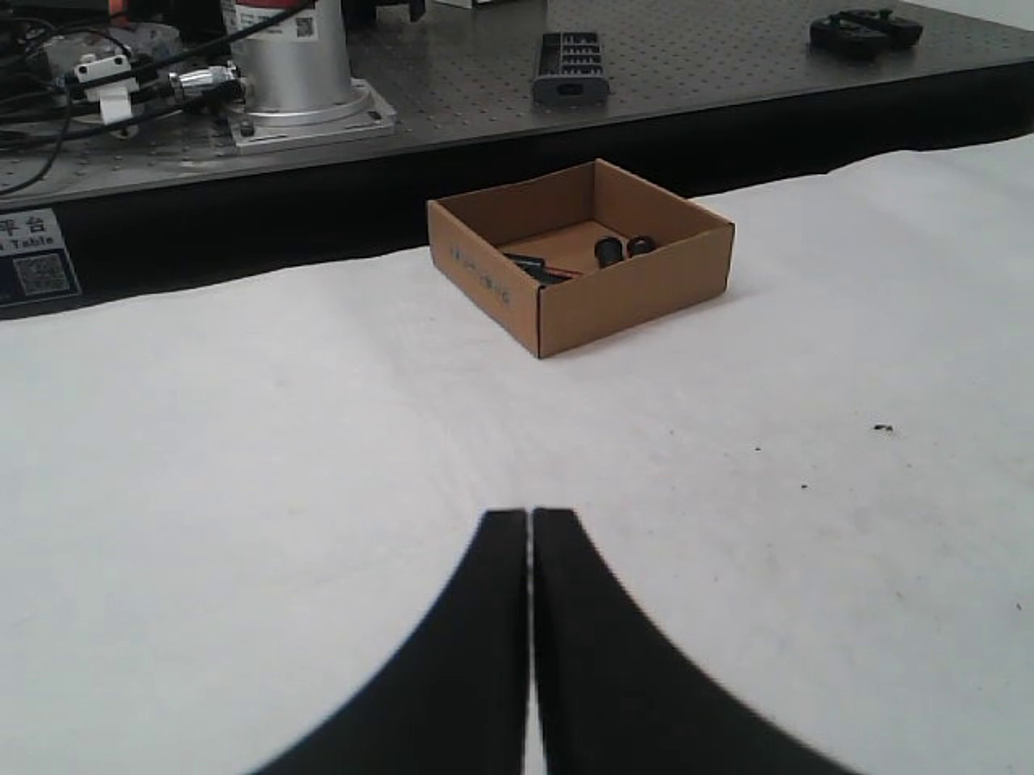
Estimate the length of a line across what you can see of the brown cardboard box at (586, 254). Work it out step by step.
Physical span ≈ 17.9 cm
Endpoints: (460, 286), (725, 221)
Span in the image = sqrt((725 - 460)^2 + (286 - 221)^2) = 273 px
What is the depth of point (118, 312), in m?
0.534
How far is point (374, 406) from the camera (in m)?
0.444
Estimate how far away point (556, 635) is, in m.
0.085
